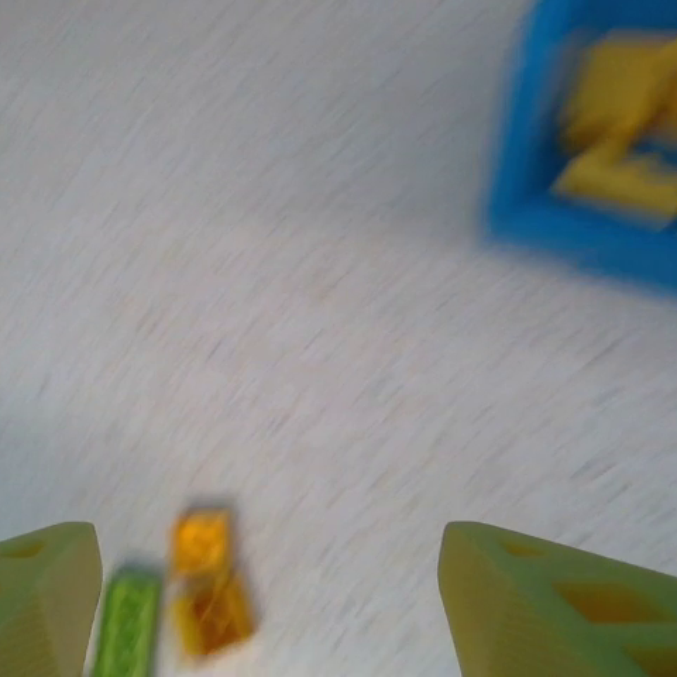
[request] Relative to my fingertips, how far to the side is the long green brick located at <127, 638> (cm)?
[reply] Probably 7.5 centimetres to the left.
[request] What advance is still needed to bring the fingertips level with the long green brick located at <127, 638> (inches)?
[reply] About 5.1 inches along the axis.
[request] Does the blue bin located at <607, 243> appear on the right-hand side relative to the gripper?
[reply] Yes
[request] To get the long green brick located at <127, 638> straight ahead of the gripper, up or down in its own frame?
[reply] Go down.
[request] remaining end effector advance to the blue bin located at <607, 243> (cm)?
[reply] I'd say 14.3 centimetres.
